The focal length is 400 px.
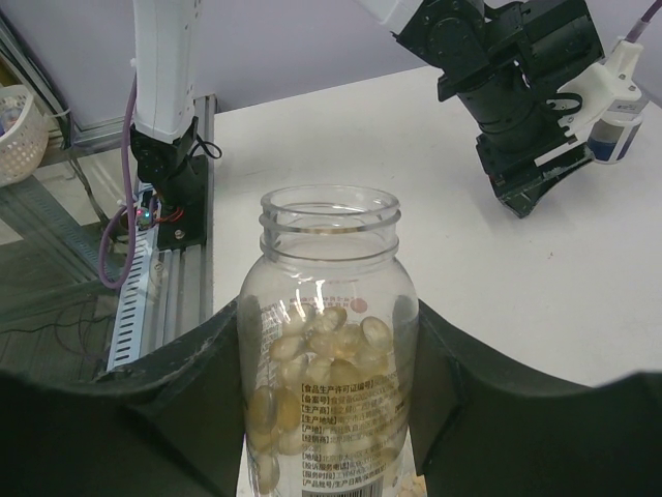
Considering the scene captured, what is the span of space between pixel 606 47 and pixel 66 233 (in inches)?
47.61

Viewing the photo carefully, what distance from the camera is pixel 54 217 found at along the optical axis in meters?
0.919

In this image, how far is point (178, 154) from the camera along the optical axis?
0.529 metres

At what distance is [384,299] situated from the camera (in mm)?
97

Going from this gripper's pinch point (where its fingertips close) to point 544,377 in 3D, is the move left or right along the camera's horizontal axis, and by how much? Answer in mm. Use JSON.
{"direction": "right", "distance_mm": 40}

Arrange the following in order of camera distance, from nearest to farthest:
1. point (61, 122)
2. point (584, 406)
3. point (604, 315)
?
point (584, 406) < point (604, 315) < point (61, 122)

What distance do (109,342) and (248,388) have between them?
49.0 centimetres

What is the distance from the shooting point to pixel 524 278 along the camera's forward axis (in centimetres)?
45.7

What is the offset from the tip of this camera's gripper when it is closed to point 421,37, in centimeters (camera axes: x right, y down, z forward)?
(7.6, -19.8, 18.8)

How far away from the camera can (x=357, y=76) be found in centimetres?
85.5

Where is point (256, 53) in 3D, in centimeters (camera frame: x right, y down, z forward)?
(-15.0, -38.7, 78.2)

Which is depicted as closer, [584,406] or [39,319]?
[584,406]

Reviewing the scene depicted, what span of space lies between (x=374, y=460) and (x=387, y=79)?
0.781m

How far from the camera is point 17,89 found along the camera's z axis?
0.725 meters

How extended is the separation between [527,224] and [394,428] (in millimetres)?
467

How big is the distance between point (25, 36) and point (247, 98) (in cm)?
38.9

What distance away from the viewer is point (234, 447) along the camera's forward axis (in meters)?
0.109

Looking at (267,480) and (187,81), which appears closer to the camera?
(267,480)

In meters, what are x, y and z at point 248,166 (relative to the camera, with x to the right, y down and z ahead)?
(-0.138, -0.140, 0.660)

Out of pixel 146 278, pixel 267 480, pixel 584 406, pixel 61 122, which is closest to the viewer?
pixel 584 406

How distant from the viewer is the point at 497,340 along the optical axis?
416mm

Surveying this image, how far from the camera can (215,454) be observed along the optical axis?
91 mm

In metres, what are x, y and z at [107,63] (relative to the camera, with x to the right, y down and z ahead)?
(-0.421, -0.350, 0.743)

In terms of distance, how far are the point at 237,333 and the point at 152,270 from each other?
49.0cm

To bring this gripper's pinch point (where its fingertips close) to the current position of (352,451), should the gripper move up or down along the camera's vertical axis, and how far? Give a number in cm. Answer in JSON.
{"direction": "down", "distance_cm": 3.3}

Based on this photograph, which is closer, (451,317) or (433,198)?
(451,317)

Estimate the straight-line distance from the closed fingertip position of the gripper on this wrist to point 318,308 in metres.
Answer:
0.057
